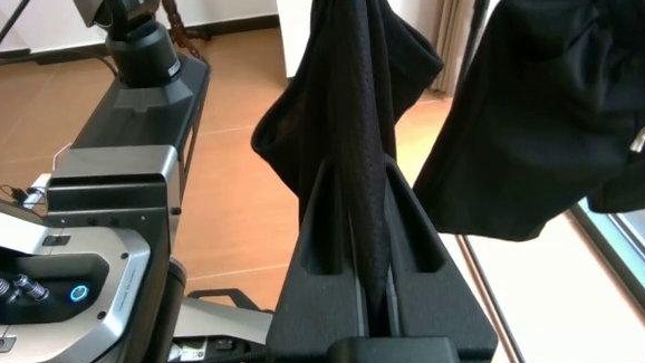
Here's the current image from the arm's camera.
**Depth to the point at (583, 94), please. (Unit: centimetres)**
I'd estimate 40.7cm.

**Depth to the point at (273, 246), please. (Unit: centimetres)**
I'd estimate 129.6cm.

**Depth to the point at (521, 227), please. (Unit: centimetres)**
I'd estimate 64.1cm.

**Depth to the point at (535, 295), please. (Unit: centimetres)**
I'd estimate 112.0cm.

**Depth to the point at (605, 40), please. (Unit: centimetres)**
I'd estimate 36.4cm.

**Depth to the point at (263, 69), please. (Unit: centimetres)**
I'd estimate 208.0cm.

